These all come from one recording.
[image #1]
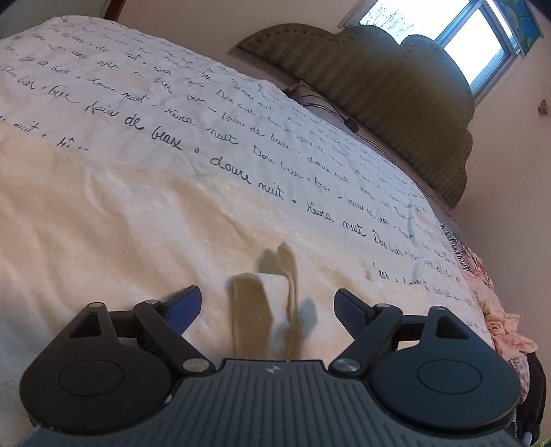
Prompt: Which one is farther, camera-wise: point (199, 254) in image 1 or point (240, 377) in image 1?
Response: It would be point (199, 254) in image 1.

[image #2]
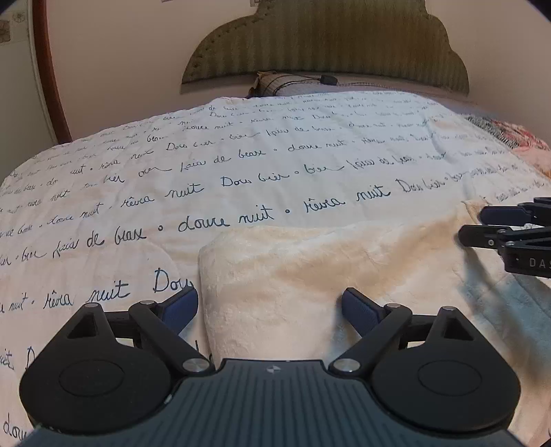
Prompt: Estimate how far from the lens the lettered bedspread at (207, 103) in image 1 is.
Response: It's 0.336 metres away.

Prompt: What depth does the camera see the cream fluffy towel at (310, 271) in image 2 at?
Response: Depth: 0.151 metres.

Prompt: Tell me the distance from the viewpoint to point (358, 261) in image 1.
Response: About 0.290 metres from the camera.

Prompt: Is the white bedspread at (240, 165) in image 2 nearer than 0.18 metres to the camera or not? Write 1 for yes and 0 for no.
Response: 0

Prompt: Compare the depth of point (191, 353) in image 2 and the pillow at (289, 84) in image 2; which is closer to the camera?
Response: The nearer one is point (191, 353) in image 2.

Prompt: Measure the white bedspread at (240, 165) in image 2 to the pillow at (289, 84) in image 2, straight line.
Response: About 0.801 metres.

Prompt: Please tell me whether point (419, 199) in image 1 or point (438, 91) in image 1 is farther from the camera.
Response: Farther: point (438, 91) in image 1

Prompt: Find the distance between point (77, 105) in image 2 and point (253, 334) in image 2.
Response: It comes to 1.538 metres.

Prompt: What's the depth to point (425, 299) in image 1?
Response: 0.343 metres.

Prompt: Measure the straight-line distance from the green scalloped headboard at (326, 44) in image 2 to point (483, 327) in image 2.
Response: Looks like 1.453 metres.

